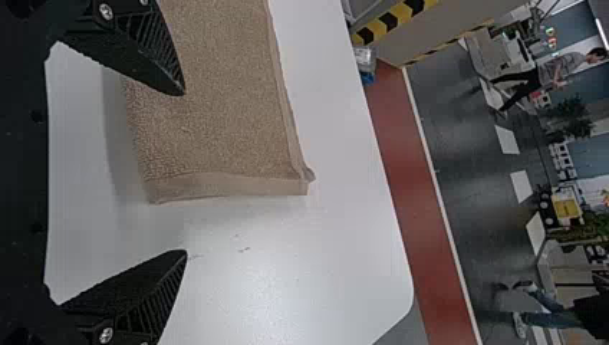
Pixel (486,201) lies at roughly 13 feet from the camera.
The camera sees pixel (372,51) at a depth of 7 feet.
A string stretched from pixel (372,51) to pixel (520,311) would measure 12 feet.
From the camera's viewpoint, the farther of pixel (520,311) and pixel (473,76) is pixel (473,76).
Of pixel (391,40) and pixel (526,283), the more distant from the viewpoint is pixel (526,283).
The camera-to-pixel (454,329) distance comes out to 8 feet.
